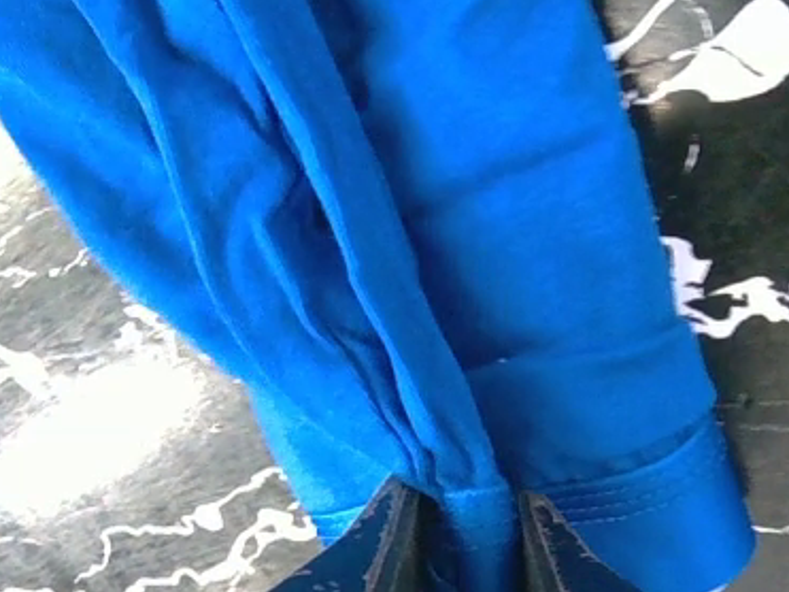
<question>How far are you from the blue hem at column 481, row 584? Measure from the fingertips.</question>
<answer>I estimate 2.7 centimeters.</answer>
<question>I'm aiming for the fabric at column 343, row 158: left or right from here?</question>
<answer>The fabric at column 343, row 158? left.</answer>
<question>What's the along-axis gap between the gripper tips and the fabric at column 343, row 158?</question>
<answer>Approx. 2.1 centimeters.</answer>
